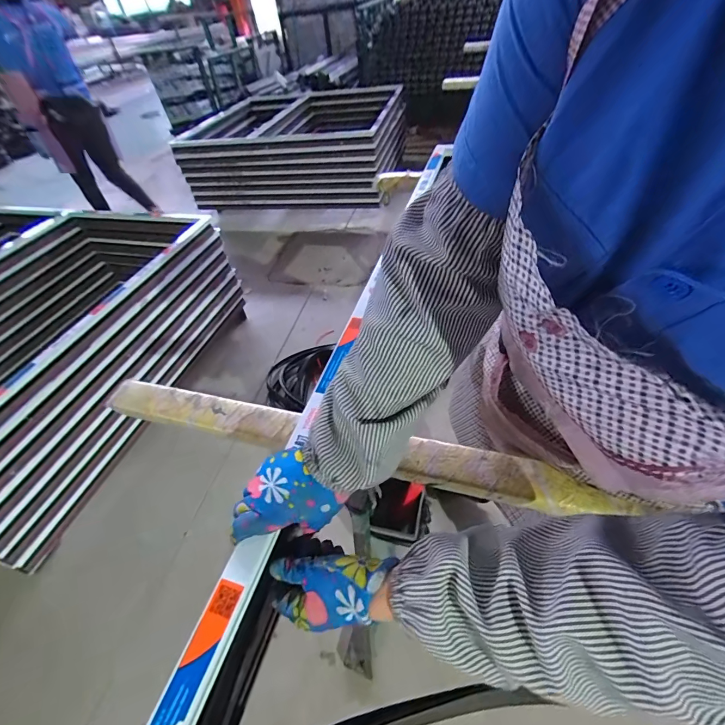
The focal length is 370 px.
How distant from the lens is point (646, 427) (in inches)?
8.54

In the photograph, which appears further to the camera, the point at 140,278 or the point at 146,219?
the point at 146,219

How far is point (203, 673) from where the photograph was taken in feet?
0.99

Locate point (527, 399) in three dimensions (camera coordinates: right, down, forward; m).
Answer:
(0.200, 0.045, 0.444)

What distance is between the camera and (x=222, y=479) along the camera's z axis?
1378 mm

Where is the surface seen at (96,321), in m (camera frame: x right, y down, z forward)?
(-0.908, -0.140, 1.248)

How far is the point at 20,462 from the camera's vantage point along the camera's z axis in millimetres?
1088

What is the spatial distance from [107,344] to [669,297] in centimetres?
150.5

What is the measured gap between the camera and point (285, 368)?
72.99 inches

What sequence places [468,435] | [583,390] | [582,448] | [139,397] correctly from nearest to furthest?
[583,390] → [582,448] → [139,397] → [468,435]

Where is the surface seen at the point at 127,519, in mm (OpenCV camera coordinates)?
(-906, 606, 1413)

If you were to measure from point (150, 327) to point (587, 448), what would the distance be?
1537 mm

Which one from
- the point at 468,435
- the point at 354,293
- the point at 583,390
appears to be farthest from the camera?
the point at 354,293

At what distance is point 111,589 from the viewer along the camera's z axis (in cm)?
131.6

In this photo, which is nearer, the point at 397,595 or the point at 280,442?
the point at 397,595

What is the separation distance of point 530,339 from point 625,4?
0.553 feet

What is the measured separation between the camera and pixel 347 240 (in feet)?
9.32

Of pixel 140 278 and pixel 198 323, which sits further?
pixel 198 323

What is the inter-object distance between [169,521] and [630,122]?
1.81 m

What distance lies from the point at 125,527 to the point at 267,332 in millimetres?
1258

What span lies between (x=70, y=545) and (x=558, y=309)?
5.592 ft

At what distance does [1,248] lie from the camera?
4.677 ft

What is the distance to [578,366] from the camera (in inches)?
9.26
